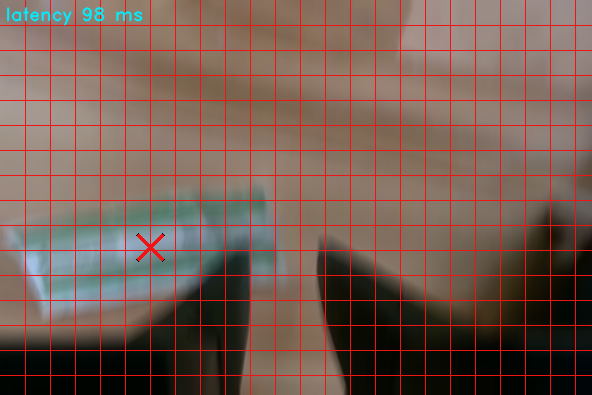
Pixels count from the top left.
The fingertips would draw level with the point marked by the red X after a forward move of 1.4 cm.
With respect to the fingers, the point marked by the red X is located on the left.
